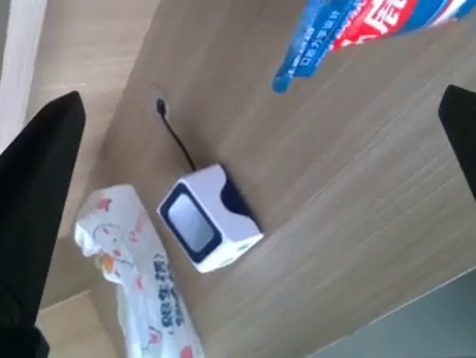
need width of the white box scanner
Roughly is fine. Reply in plain English.
Answer:
Somewhere near 10 cm.
Which one's nearer, the white box scanner or the white translucent plastic shopping bag? Reply in plain English.
Answer:
The white box scanner, it seems.
